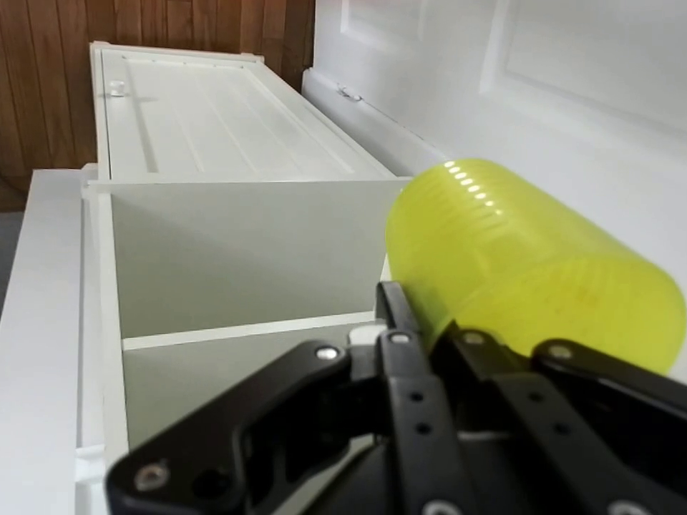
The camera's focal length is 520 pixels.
(1) Length of the straight line joining the surface at (91, 269) and the translucent yellow cup at (530, 251)?
Solution: 965 mm
(2) Which is further into the scene, the surface at (91, 269) or the translucent yellow cup at (530, 251)?
Solution: The surface at (91, 269)
(3) Does the surface at (632, 43) sit beyond the 300 mm mark from the camera? (yes/no)
Solution: Yes
